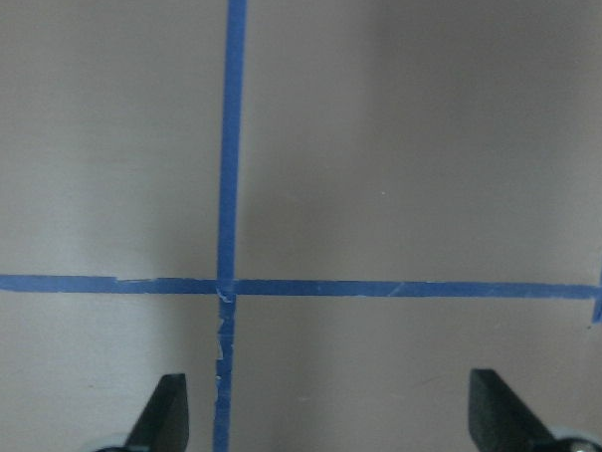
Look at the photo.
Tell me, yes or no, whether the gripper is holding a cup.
No, it isn't holding anything.
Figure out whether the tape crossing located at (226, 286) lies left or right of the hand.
left
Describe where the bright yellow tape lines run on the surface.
The tape lines are blue, not yellow.
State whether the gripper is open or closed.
The gripper is open.
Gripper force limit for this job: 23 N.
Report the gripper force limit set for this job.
23 N
